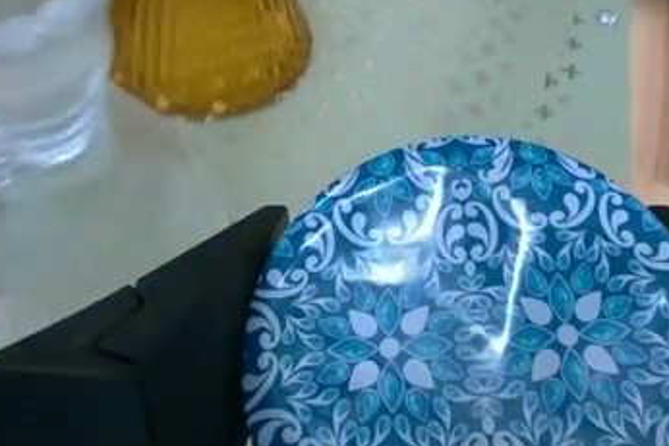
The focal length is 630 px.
**Please estimate the fingertips' distance from the blue holder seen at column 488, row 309.**
0.025 metres

